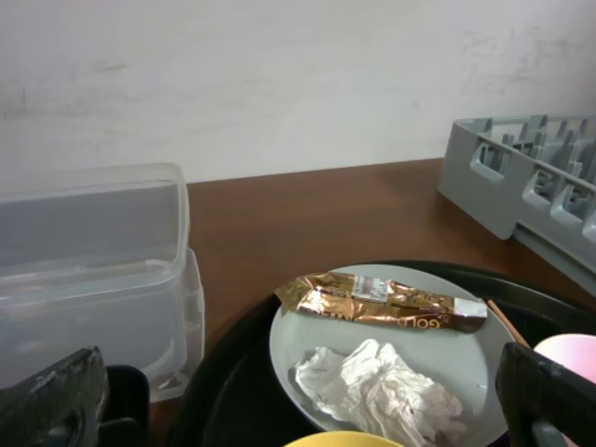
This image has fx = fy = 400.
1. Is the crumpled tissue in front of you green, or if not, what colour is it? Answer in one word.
White
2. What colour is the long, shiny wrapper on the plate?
Gold and brown
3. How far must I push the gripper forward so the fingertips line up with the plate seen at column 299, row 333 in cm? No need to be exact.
The plate seen at column 299, row 333: 19 centimeters.
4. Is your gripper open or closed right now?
It's open
